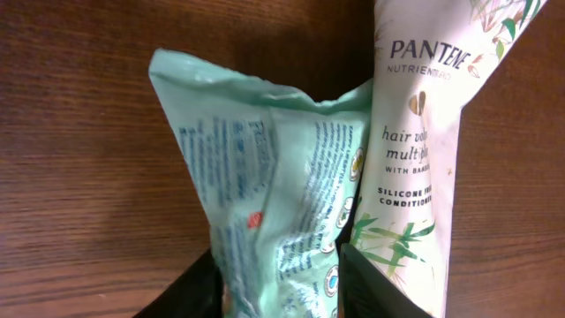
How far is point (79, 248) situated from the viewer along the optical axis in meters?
0.110

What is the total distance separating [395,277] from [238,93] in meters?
0.089

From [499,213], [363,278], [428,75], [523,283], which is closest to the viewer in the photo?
[363,278]

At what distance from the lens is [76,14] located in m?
0.089

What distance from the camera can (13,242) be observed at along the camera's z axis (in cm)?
10.2

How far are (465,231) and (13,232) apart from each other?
0.233 metres

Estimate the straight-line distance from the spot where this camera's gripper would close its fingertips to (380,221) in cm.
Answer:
3.9

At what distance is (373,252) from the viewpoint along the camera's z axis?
109mm

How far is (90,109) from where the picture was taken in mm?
98

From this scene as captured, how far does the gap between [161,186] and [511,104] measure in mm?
194

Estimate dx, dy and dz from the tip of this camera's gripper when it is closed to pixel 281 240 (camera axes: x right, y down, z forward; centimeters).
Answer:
(0.0, -1.0, -1.2)

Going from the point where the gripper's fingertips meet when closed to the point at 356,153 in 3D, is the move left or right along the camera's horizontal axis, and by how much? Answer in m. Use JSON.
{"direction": "right", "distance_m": 0.025}

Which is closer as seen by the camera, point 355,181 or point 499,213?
point 355,181

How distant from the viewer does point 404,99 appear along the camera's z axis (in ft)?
0.304

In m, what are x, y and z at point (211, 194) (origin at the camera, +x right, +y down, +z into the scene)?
(-0.019, 0.009, 0.076)

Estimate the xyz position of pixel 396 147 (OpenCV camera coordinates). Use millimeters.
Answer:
(38, -4, 97)

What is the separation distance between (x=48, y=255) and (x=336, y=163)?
11.3 centimetres

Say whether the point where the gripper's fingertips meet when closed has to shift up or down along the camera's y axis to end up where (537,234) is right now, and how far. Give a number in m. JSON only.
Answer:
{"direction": "down", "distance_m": 0.023}

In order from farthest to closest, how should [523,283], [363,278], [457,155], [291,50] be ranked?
[523,283] > [457,155] > [291,50] > [363,278]

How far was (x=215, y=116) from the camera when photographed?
0.247ft

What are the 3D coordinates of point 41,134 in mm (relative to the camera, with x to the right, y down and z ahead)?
(-82, -8, 96)

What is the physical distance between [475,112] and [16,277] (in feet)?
0.735

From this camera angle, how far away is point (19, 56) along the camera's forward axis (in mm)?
88

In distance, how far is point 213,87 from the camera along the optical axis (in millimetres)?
80

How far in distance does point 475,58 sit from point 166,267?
0.470 feet

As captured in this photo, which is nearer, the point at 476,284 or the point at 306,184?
the point at 306,184

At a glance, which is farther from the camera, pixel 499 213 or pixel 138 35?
pixel 499 213
